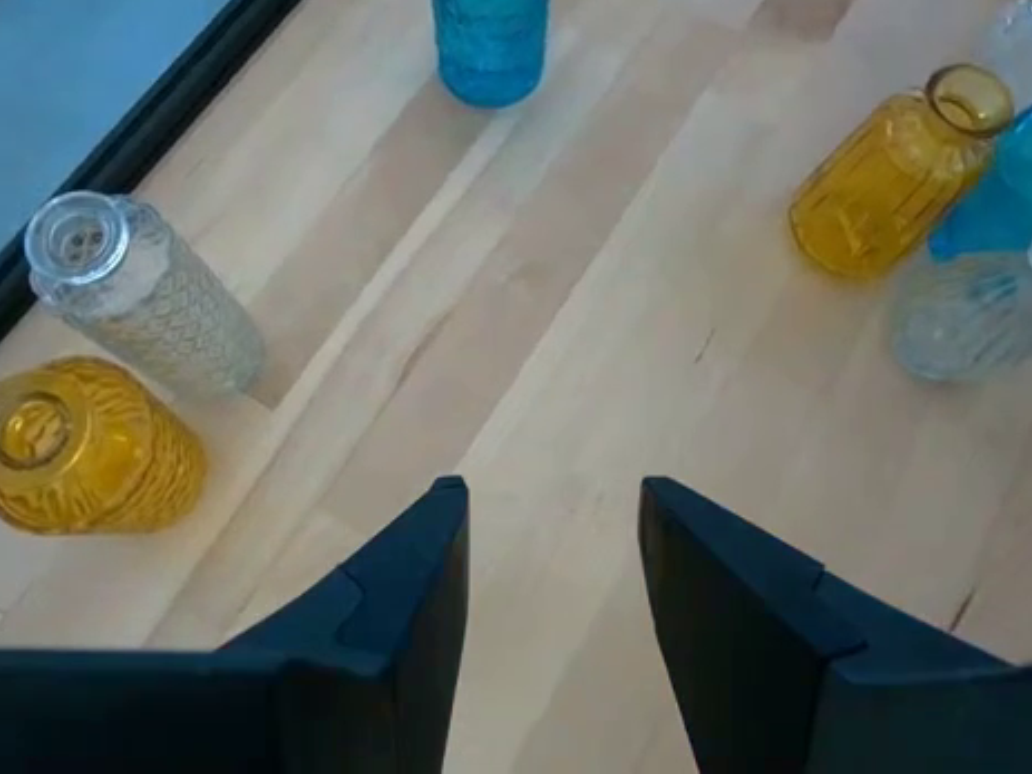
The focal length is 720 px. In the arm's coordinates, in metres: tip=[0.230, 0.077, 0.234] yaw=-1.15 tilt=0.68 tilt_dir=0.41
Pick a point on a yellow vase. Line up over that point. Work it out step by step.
Yellow vase: at (903, 168)
Going straight down, the gripper lands at: (507, 590)
Gap right in the picture ≈ 0.172 m
Gap up in the picture ≈ 0.172 m
Picture right, in the arm's axes = (cos(yaw), sin(yaw)) = (cos(-1.15), sin(-1.15)) = (0.408, -0.913)
Picture up, in the arm's axes = (-sin(yaw), cos(yaw)) = (0.913, 0.408)
Move = gap right · picture right + gap up · picture up = 0.172 · (0.408, -0.913) + 0.172 · (0.913, 0.408) = (0.227, -0.087) m
New position = tip + move = (0.230, 0.077) + (0.227, -0.087) = (0.457, -0.010) m
Length of the move = √(0.227² + (-0.087)²) = 0.243 m
Lined up before moving (within 0.02 m)? 0.243 ≥ 0.02, so no
